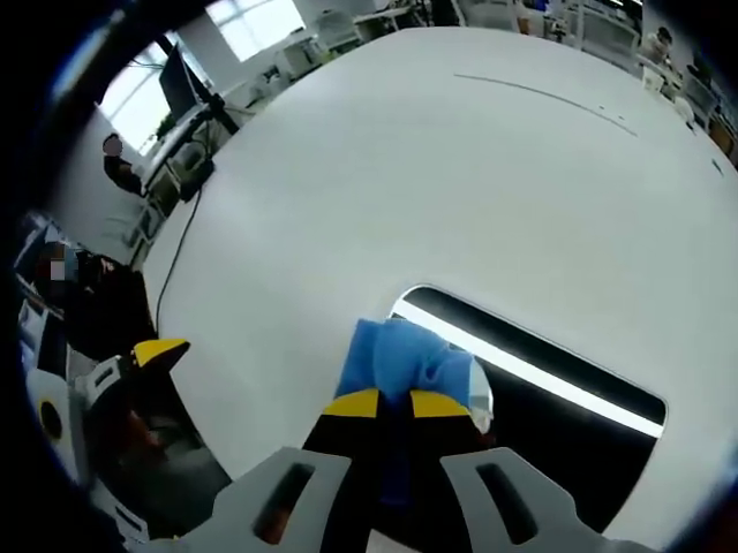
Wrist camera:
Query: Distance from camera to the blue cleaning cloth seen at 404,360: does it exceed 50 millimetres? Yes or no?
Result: yes
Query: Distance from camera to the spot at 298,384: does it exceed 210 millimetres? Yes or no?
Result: no
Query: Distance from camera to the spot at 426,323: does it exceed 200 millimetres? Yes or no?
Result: no
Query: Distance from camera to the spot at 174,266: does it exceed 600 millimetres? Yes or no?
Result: no
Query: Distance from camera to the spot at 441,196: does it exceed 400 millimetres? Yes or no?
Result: no
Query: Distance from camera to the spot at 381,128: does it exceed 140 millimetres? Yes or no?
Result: yes
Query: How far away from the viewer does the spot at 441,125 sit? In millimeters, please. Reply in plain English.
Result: Looking through the camera, the spot at 441,125 is about 221 millimetres away.
